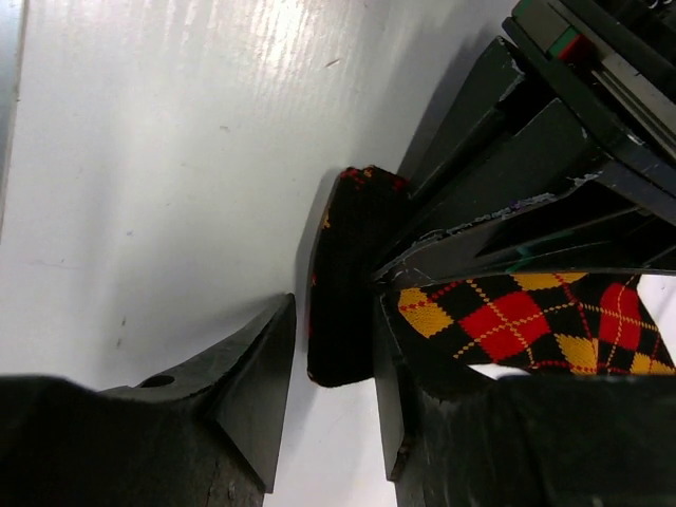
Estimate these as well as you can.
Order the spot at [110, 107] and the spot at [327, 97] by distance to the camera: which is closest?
the spot at [110, 107]

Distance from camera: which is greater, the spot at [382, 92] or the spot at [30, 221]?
the spot at [382, 92]

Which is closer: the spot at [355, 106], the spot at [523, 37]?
the spot at [523, 37]

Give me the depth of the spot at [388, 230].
5.7 inches

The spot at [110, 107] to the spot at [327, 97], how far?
2.4 inches

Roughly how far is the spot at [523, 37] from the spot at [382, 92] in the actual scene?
1.8 inches

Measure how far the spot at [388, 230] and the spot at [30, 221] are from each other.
4.2 inches

